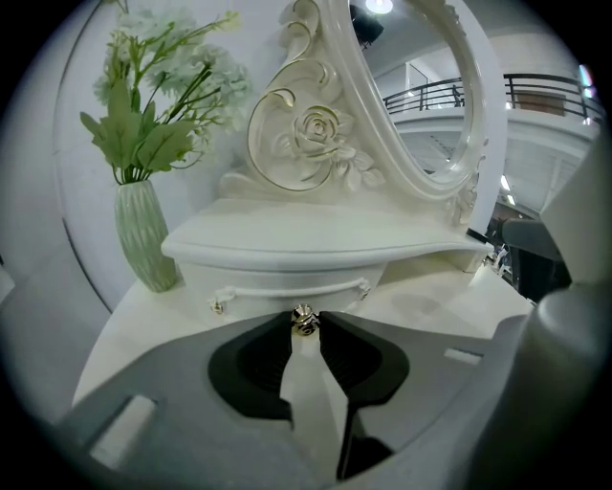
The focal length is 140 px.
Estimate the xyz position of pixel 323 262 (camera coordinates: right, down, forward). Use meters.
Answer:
(0.013, 0.015, 0.105)

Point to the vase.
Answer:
(145,233)

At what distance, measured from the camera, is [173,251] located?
7.4 cm

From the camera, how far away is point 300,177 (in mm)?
187

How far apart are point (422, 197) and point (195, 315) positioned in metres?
0.423

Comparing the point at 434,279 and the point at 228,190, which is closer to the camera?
the point at 228,190

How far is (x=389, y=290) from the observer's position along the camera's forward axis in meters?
0.206

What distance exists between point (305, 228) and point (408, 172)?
0.744ft

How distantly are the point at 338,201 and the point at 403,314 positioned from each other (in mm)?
193

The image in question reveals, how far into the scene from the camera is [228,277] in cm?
9.5

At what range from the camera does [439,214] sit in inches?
11.61

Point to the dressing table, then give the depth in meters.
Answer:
(315,241), 0.105 meters

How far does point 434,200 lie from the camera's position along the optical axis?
0.851 feet

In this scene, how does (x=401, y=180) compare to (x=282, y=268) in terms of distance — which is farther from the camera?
(x=401, y=180)

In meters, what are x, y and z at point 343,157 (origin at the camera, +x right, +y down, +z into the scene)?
(0.054, -0.124, 0.188)

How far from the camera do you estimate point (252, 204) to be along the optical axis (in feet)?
0.556

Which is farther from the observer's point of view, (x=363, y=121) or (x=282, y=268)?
(x=363, y=121)

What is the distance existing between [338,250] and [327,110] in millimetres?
176

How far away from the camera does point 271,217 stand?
13.7cm
